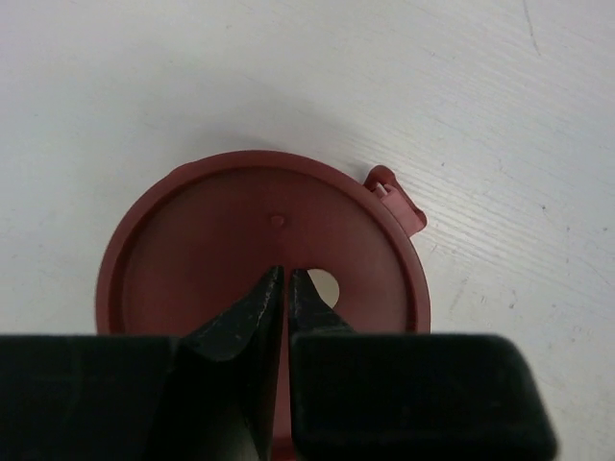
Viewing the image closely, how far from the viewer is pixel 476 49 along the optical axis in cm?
20.3

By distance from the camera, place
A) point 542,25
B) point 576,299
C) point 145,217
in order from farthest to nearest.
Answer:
point 576,299
point 542,25
point 145,217

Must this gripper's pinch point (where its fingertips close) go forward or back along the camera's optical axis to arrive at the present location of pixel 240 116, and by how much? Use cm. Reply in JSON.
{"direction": "forward", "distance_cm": 6.7}

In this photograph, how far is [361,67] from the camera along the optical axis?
0.208m

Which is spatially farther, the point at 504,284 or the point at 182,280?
the point at 504,284

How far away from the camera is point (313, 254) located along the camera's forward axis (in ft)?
0.527

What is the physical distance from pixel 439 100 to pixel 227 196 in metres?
0.132

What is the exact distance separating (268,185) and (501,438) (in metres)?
0.136

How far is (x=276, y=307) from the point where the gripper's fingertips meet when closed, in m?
0.049

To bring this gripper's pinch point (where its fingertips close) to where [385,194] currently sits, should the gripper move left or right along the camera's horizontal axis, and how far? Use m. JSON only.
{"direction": "right", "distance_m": 0.042}

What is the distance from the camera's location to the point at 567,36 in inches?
7.84

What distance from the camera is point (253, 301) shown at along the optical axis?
0.106 m

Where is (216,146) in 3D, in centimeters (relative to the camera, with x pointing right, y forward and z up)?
(-4.9, 22.0, 5.1)

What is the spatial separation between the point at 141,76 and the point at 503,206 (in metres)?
0.222

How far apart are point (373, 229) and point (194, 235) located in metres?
0.076

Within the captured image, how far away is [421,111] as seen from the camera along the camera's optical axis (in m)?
0.210

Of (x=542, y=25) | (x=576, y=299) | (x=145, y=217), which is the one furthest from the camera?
(x=576, y=299)

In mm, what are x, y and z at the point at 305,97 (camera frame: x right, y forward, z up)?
(3, 213, 77)

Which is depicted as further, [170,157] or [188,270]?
[170,157]

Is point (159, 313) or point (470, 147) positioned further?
point (470, 147)

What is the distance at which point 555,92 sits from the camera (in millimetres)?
204

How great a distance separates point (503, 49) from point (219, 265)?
18.8 centimetres

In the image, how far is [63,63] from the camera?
0.219 meters

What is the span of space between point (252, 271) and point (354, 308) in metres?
0.047

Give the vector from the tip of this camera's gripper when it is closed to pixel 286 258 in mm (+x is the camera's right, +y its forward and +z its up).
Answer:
(0, 13, 6)

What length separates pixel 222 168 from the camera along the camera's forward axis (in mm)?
153

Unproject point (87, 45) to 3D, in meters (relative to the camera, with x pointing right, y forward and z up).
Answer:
(-0.123, 0.216, 0.109)
